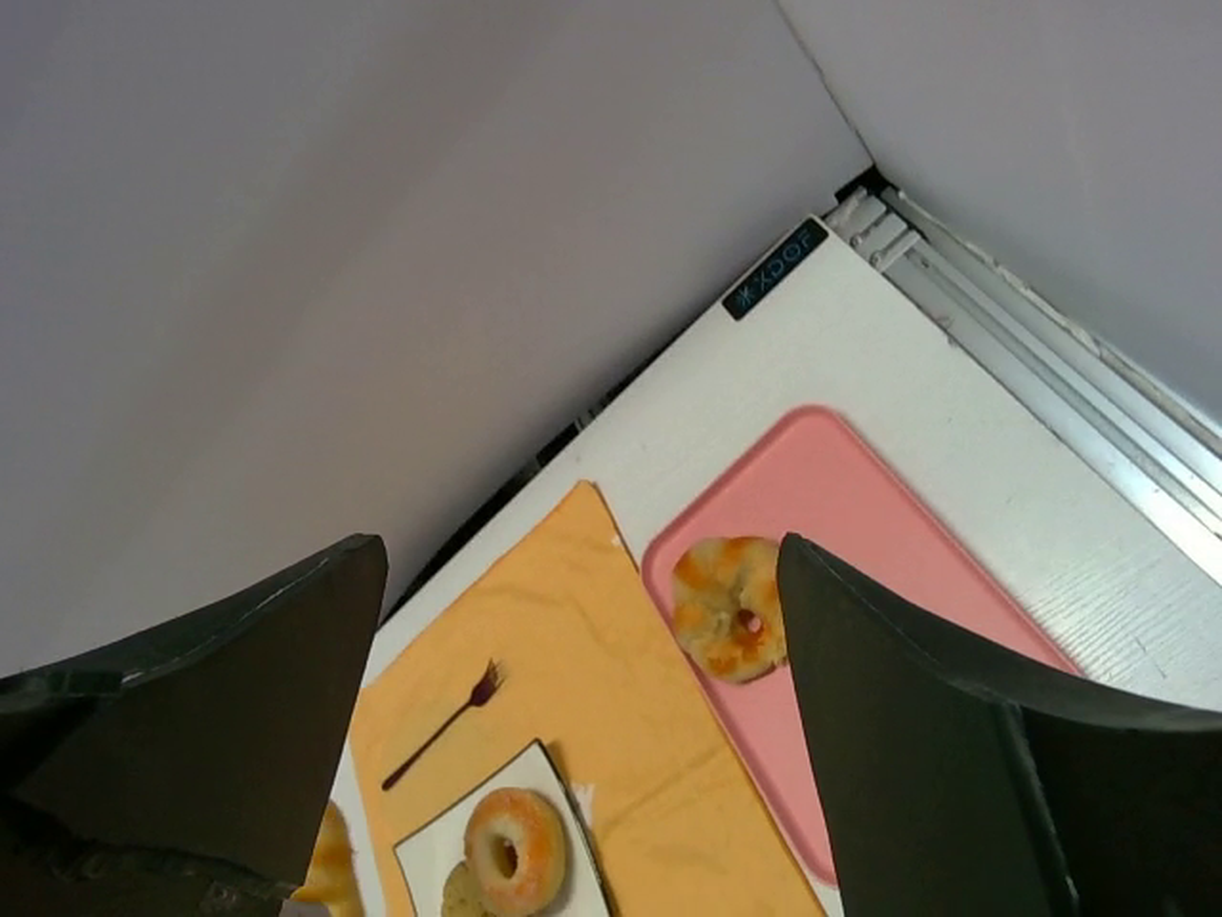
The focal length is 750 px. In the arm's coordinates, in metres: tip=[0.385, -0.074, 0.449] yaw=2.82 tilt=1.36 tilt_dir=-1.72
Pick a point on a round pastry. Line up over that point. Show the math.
Round pastry: at (728, 602)
Spot straight below the gripper: (1035, 721)
Offset right in the image ≈ -0.190 m
Offset up in the image ≈ 0.095 m
Image right, in the arm's axes = (cos(yaw), sin(yaw)) = (cos(2.82), sin(2.82)) = (-0.949, 0.316)
Image up, in the arm's axes = (-sin(yaw), cos(yaw)) = (-0.316, -0.949)
Move = offset right × image right + offset up × image up = -0.190 × (-0.949, 0.316) + 0.095 × (-0.316, -0.949) = (0.150, -0.150) m
Target = tip + move = (0.385, -0.074) + (0.150, -0.150) = (0.535, -0.224) m
Length of the move = √(0.150² + (-0.150)²) = 0.212 m
Already lined up (within 0.02 m)? 0.212 ≥ 0.02, so no
